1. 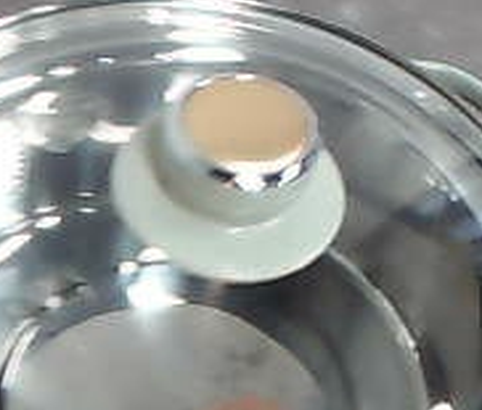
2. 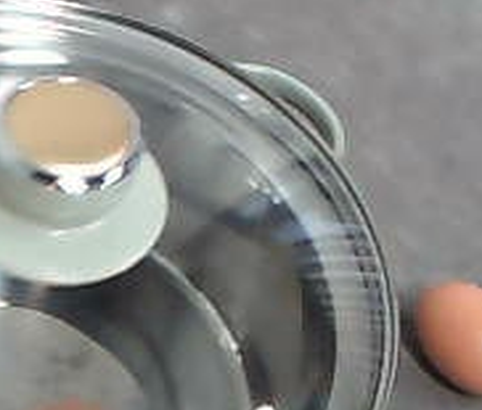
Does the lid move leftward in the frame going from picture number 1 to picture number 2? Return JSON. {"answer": "yes"}
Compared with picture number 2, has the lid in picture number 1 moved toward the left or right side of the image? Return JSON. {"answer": "right"}
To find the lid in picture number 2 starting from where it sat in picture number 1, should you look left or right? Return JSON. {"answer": "left"}
